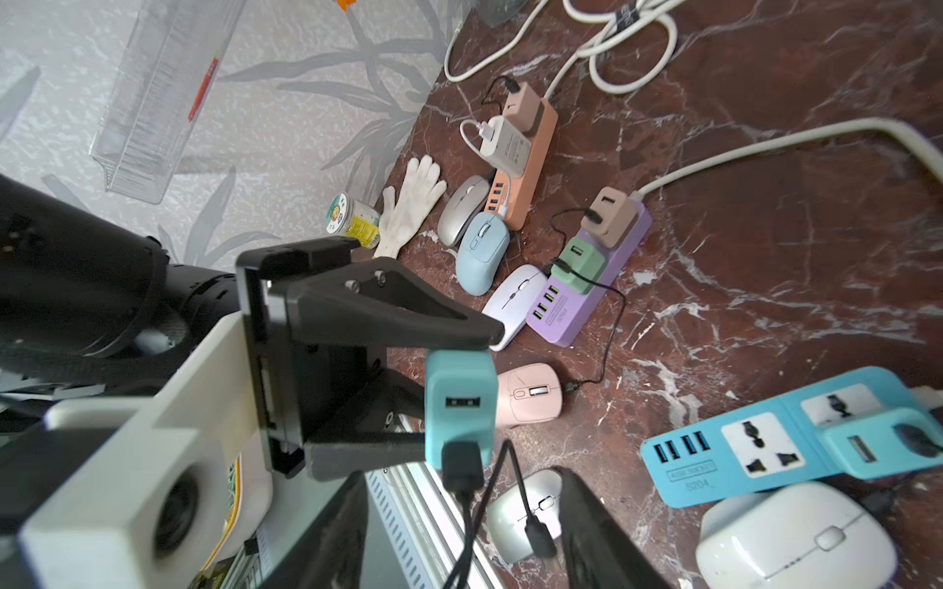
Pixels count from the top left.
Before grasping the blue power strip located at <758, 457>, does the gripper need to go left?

no

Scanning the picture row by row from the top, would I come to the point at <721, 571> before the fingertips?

no

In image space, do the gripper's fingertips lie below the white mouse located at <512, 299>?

yes

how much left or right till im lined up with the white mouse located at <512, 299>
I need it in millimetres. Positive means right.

60

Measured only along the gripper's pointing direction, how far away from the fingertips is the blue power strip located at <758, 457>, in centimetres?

10.2

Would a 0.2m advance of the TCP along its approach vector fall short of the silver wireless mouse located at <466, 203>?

yes

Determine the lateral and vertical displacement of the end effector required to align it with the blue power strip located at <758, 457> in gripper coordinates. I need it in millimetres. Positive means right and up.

(211, -113)

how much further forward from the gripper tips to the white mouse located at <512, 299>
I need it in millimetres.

297

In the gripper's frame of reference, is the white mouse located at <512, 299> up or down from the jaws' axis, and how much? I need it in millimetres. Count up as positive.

-95

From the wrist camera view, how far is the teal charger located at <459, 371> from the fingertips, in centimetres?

3.3

